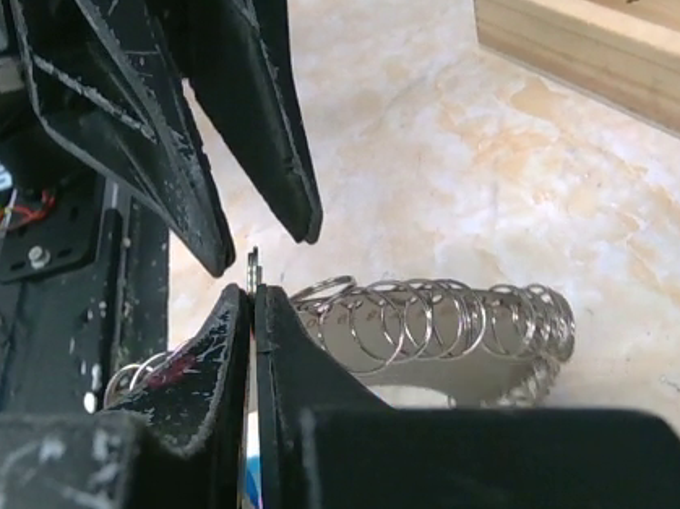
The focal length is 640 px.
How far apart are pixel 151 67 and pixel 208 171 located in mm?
28

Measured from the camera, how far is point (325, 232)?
372 millimetres

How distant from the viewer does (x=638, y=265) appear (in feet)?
1.029

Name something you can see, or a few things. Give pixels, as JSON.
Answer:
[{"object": "keyring", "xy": [438, 325]}]

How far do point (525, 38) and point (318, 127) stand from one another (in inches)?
5.53

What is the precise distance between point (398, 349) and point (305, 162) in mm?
84

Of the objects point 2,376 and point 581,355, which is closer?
point 581,355

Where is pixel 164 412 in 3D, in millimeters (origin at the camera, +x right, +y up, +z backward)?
(-23, -21, -83)

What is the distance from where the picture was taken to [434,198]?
1.205ft

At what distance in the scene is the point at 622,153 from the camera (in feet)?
1.165

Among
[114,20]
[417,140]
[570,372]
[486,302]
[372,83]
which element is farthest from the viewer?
[372,83]

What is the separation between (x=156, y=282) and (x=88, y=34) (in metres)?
0.250

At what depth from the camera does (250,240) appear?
38.2 centimetres

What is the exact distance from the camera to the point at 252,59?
0.158 meters

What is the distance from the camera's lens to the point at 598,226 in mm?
332

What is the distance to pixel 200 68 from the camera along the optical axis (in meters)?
0.186

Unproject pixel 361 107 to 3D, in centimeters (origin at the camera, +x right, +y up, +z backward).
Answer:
(1.4, 10.0, -42.9)

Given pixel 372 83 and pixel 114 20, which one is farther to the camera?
pixel 372 83
